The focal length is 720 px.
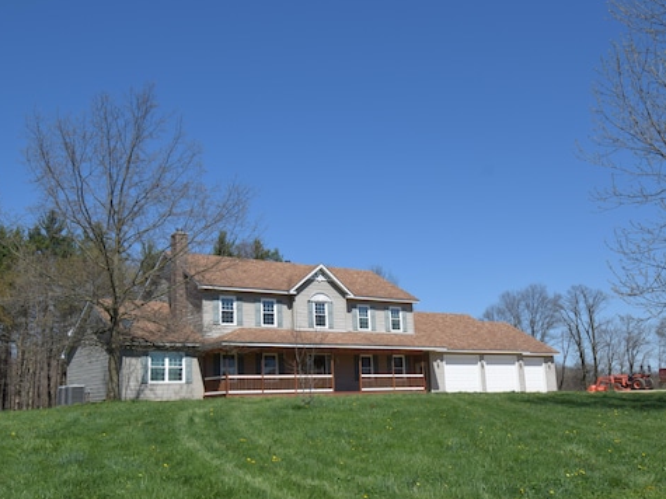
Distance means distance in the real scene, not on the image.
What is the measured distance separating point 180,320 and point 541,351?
23.9m

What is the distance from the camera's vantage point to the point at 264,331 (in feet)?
111

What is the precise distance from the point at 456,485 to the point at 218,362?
24.2 meters

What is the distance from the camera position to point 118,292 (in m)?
26.4

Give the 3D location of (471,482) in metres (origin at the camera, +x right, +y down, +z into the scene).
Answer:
(1.98, 3.33, 10.26)

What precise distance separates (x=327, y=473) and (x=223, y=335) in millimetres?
22092

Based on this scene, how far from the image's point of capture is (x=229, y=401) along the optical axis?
889 inches

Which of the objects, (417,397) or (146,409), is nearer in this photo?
(146,409)

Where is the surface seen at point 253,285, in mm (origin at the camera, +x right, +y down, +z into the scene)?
(-3832, 1721, 34203)

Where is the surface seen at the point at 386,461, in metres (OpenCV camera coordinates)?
(0.86, 3.45, 11.63)

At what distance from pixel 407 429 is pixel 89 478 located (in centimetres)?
714

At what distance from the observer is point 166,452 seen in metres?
11.7

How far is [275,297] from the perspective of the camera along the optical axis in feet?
115

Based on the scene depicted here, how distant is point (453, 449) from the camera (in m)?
12.8

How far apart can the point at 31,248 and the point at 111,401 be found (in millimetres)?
7789

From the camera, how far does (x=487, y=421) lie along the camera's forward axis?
54.0ft

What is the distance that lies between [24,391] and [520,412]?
115 ft

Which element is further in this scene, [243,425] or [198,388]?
[198,388]

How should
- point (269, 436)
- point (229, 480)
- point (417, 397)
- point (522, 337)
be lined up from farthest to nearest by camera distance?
point (522, 337) → point (417, 397) → point (269, 436) → point (229, 480)

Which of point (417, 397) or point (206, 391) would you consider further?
point (206, 391)

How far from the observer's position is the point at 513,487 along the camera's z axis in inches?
396

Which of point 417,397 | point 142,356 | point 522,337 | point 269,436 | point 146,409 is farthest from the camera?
point 522,337

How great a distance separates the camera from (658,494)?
31.5 feet
